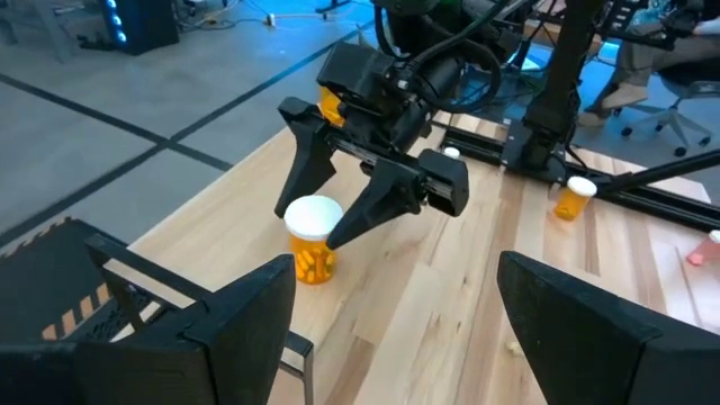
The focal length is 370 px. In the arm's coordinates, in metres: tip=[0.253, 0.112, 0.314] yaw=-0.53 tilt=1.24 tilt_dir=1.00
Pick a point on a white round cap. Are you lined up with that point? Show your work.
White round cap: pixel (313, 213)
Where the gripper would land if lowered vertically: below the picture
Offset right in the picture ≈ -0.039 m
Offset up in the picture ≈ 0.144 m
Picture right, in the arm's axes = (cos(yaw), sin(yaw)) = (cos(-0.53), sin(-0.53)) = (0.863, -0.506)
Picture up, in the arm's axes = (-sin(yaw), cos(yaw)) = (0.506, 0.863)
Move = offset right · picture right + offset up · picture up = -0.039 · (0.863, -0.506) + 0.144 · (0.506, 0.863) = (0.039, 0.144) m
Goal = tip + move = (0.253, 0.112) + (0.039, 0.144) = (0.292, 0.256) m
Distance to move = √(0.039² + 0.144²) = 0.149 m
Lined up (within 0.02 m)? 0.149 ≥ 0.02, so no
